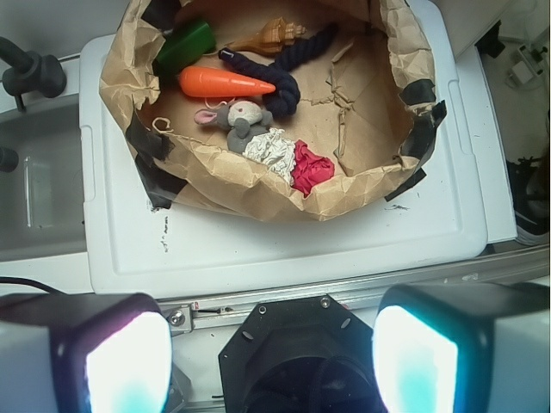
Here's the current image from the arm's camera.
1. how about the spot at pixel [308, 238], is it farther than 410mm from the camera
Nope.
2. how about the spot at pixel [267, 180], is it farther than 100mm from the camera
Yep.
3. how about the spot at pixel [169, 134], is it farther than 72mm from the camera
Yep.
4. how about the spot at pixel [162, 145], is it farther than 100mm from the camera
Yep.
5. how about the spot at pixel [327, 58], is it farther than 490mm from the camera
Nope.
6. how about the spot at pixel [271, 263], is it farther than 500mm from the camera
Nope.
